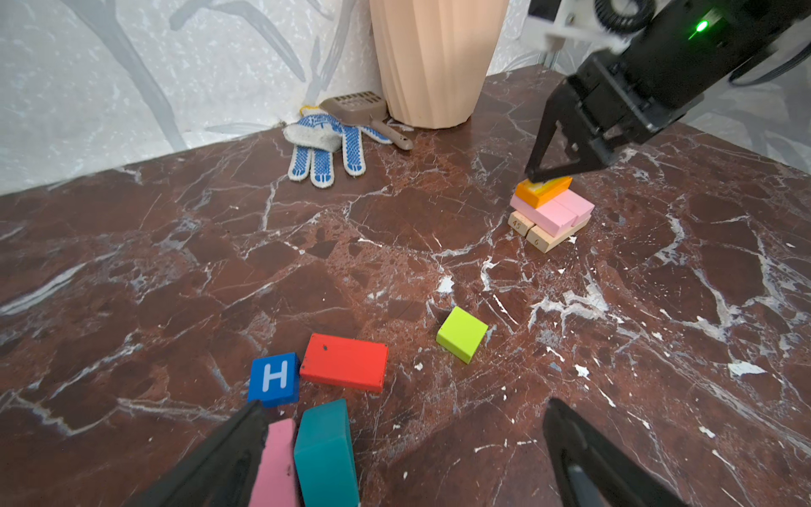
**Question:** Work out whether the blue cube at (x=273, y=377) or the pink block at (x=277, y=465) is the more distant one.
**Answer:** It's the blue cube.

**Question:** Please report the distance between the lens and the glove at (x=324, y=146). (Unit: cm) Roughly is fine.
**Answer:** The glove at (x=324, y=146) sits about 40cm away.

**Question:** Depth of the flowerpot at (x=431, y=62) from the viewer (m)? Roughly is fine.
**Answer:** The camera is 0.38m from the flowerpot at (x=431, y=62).

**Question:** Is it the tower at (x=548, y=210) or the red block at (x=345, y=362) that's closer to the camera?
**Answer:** The red block is nearer the lens.

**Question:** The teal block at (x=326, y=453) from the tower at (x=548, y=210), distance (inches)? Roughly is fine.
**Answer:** Looks like 11in.

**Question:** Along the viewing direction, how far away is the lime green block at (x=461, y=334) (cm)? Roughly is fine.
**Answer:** It's about 22cm away.

